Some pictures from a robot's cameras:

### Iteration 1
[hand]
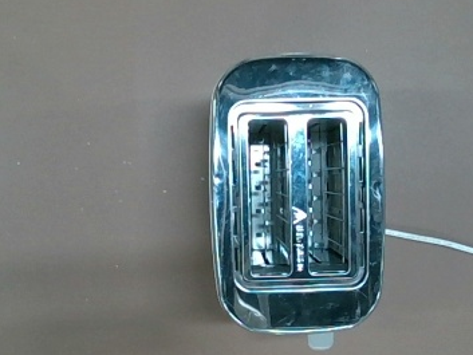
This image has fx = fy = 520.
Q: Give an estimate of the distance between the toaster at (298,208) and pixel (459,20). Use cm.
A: My estimate is 35.3 centimetres.
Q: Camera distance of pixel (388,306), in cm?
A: Roughly 63.8 centimetres from the viewpoint.

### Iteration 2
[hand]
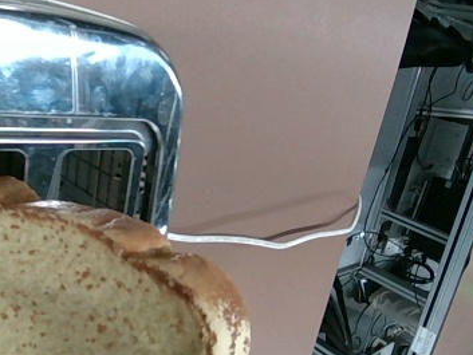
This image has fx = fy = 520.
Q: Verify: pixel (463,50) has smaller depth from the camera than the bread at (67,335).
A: No
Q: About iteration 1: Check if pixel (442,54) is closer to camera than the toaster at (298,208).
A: No
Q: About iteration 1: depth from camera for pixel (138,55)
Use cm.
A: About 63.4 centimetres.
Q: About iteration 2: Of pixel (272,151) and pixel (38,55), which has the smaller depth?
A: Should be pixel (38,55).
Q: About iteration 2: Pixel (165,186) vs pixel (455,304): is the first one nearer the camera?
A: Yes
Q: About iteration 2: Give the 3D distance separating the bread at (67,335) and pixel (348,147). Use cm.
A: Approximately 59.1 centimetres.
